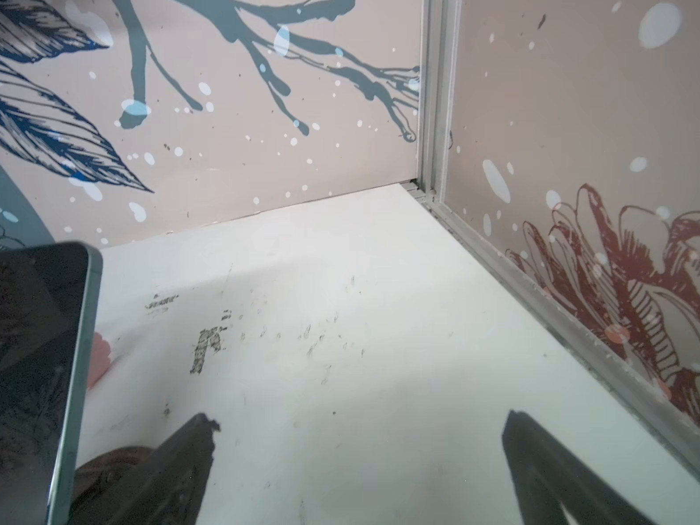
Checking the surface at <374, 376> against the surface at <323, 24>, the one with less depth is the surface at <374, 376>.
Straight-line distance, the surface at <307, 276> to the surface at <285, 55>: 27.9 cm.
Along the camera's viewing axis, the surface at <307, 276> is 33.0 cm out.
